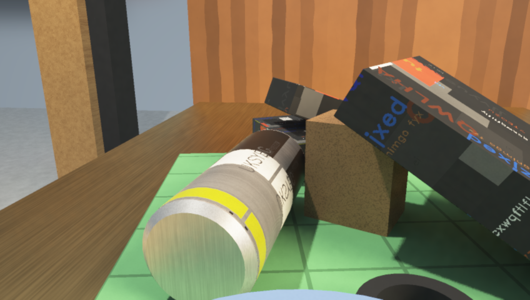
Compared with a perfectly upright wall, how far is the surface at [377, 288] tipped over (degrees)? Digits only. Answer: 89
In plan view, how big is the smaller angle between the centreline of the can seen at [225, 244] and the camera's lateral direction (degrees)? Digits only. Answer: 75
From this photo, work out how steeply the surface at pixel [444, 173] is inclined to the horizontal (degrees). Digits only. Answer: 90
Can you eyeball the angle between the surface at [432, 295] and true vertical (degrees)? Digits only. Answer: 0
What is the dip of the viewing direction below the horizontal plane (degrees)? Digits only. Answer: 16
